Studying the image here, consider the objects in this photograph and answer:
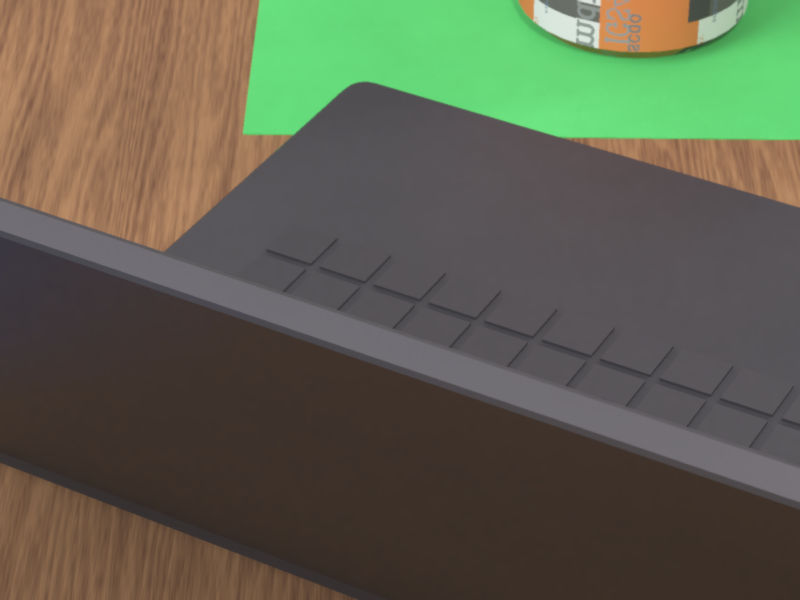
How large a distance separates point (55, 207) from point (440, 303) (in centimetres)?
14.3

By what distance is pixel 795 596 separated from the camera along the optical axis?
53.4 cm

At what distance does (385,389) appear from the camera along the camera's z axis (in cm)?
52.8

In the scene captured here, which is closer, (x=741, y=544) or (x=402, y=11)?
(x=741, y=544)

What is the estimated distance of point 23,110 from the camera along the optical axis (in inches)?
36.24

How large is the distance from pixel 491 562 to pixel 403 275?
21.0cm

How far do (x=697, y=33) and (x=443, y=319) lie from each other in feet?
0.637

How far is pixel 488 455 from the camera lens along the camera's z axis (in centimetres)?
53.9

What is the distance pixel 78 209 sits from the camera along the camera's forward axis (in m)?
0.871

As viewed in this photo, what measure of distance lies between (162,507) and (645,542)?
0.709 ft

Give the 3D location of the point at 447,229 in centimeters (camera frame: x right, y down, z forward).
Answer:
(1.5, -2.2, 84.0)

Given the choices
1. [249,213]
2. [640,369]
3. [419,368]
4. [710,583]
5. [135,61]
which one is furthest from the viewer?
[135,61]

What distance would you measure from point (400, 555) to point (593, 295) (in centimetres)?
17.8

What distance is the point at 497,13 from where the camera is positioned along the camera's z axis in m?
0.973

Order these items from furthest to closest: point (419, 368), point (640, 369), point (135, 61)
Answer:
point (135, 61) > point (640, 369) > point (419, 368)

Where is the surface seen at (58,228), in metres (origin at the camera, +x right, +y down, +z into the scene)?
(-0.069, -0.014, 0.546)

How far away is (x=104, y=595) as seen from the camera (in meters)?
0.722

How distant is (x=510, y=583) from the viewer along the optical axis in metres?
0.631

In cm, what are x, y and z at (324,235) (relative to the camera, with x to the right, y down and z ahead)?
(-2.3, -2.0, 83.6)

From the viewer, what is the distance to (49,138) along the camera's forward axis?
0.906m

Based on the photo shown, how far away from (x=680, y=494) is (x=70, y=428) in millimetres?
230

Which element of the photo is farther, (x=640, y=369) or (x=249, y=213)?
(x=249, y=213)
